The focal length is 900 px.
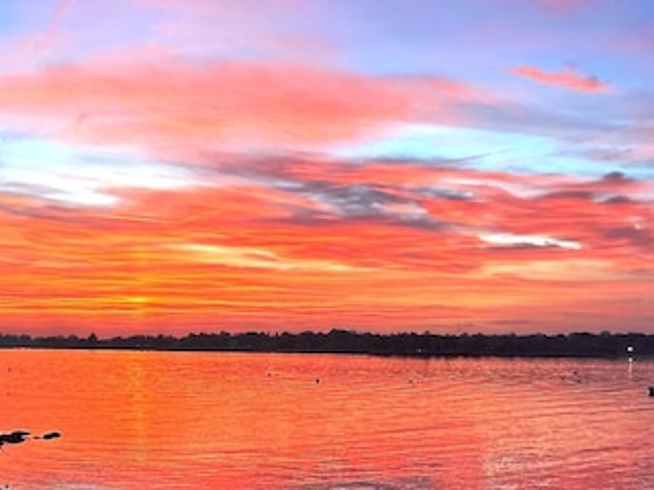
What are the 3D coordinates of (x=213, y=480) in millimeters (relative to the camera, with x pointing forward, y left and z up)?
(43473, 5560, -11608)

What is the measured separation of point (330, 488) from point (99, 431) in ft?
106

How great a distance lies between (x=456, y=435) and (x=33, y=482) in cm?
3770

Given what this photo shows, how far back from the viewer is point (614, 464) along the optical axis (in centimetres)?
5421

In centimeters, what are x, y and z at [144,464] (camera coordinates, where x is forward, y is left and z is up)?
(4920, 1022, -1232)

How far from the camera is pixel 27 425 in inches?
2838

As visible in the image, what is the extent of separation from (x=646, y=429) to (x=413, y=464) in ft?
108

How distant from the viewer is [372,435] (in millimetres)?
67789

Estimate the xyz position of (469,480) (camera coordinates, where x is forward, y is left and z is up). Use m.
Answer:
(46.12, -7.08, -11.95)

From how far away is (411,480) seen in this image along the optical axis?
4549cm

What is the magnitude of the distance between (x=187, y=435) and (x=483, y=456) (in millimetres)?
21818

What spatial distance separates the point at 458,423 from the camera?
265 ft

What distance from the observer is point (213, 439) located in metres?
63.3

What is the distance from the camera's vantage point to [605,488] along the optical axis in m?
44.5

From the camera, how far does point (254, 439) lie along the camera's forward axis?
63.3m

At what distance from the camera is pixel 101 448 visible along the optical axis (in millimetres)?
57054
